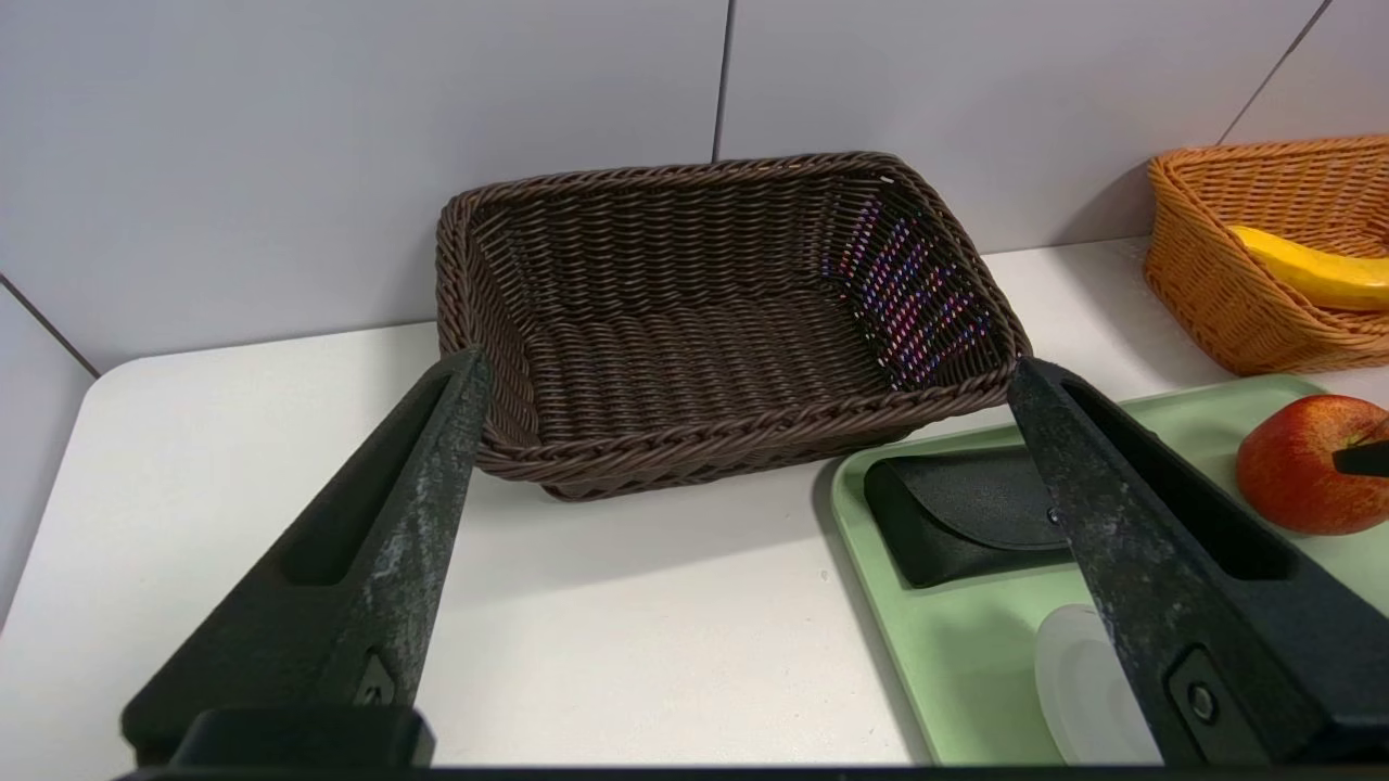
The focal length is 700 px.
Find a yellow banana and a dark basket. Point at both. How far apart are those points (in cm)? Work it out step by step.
Yellow banana: pixel (1314, 277), depth ≈ 50.8 cm
Dark basket: pixel (716, 456), depth ≈ 33.9 cm
Difference across the image ≈ 45.9 cm
Depth difference = 50.8 - 33.9 = 16.9 cm
Distance = √(difference across the image² + depth difference²) = √(45.9² + 16.9²) = 48.9 cm
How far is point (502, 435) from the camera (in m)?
0.33
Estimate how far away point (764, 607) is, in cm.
37.3
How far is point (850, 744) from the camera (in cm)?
33.4
